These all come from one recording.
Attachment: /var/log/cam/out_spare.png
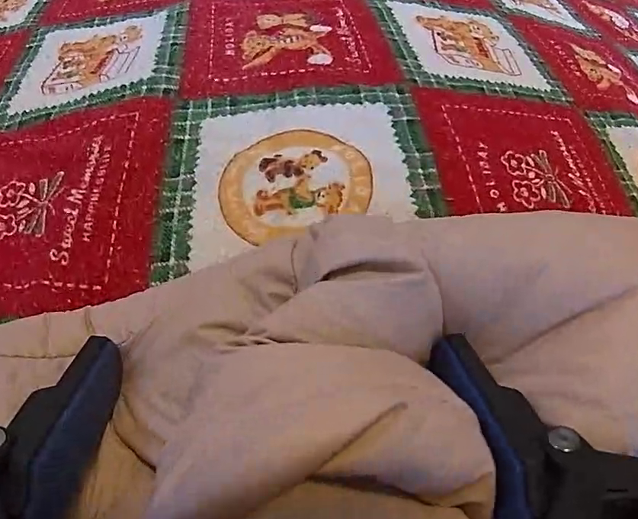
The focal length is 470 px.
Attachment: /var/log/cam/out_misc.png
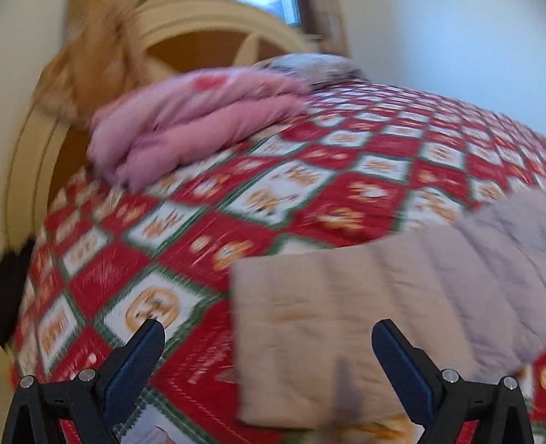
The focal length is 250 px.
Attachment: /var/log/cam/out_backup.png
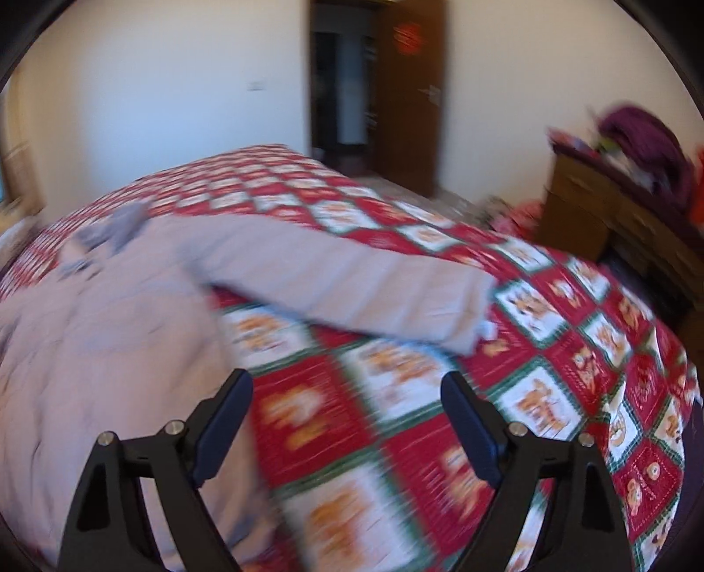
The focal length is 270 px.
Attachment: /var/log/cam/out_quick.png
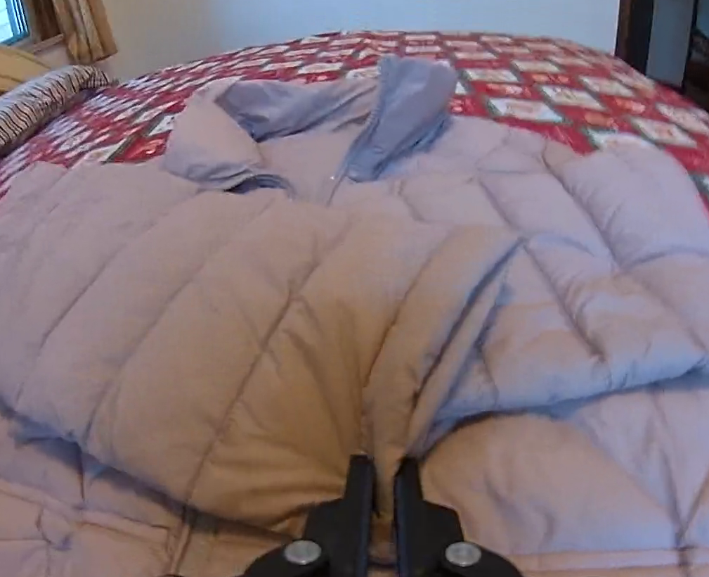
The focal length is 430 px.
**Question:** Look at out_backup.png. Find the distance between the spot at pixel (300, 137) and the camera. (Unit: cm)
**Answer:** approx. 207.4 cm

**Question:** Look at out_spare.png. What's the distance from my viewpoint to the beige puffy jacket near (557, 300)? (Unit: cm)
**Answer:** approx. 10.6 cm

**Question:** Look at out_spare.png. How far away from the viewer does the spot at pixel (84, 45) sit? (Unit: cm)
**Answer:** approx. 19.7 cm

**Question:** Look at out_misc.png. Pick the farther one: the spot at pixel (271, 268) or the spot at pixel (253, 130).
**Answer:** the spot at pixel (253, 130)

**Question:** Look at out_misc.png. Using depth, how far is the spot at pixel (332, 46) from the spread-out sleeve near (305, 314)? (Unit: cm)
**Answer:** approx. 188.2 cm

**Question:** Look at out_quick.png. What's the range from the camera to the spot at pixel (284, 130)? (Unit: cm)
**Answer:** approx. 37.8 cm

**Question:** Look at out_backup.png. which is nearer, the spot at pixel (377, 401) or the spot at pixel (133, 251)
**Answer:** the spot at pixel (377, 401)

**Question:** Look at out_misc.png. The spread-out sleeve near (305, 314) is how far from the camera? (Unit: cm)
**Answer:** approx. 15.1 cm

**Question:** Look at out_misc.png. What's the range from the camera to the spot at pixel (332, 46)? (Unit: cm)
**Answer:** approx. 143.5 cm

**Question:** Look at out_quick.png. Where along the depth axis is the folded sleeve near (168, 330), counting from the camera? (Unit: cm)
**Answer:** approx. 12.9 cm

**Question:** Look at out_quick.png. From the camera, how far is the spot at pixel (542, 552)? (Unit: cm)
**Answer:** approx. 9.5 cm

